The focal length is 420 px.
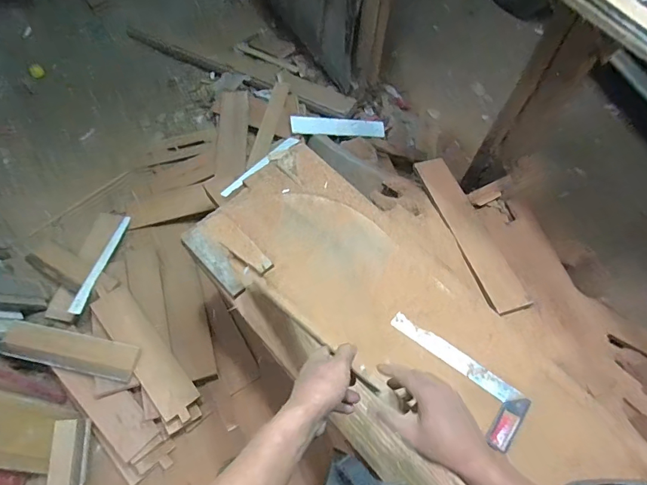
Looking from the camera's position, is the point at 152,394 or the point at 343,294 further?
the point at 152,394

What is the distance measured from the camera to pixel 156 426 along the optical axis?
1.320 metres

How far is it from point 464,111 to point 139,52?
1.736 meters

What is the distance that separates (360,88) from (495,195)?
0.852 metres

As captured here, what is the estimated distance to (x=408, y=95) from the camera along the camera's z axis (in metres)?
2.183

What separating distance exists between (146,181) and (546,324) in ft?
5.230

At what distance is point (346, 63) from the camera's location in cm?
172.1

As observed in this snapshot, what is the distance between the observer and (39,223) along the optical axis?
1678 mm

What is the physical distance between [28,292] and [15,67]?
4.249 ft

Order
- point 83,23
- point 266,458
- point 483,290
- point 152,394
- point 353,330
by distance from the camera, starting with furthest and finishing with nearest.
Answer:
point 83,23
point 152,394
point 483,290
point 353,330
point 266,458

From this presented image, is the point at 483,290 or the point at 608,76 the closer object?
the point at 483,290

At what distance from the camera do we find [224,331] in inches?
58.10

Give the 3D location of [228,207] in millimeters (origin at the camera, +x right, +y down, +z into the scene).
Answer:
(-237, -88, 1058)

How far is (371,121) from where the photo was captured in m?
1.861

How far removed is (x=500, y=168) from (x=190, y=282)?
1119 millimetres

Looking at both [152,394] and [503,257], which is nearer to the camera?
[503,257]

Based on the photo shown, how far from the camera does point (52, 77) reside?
212.4 centimetres

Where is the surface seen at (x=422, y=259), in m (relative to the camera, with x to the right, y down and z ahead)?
(0.232, 0.039, 0.981)

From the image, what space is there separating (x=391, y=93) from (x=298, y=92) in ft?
1.786

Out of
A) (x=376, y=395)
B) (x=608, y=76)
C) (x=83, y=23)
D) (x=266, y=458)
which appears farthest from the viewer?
(x=83, y=23)

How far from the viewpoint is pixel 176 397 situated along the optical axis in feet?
4.381

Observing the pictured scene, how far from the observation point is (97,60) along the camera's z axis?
225.2 centimetres

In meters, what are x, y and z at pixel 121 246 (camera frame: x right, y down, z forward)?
(-0.764, 0.016, 1.603)
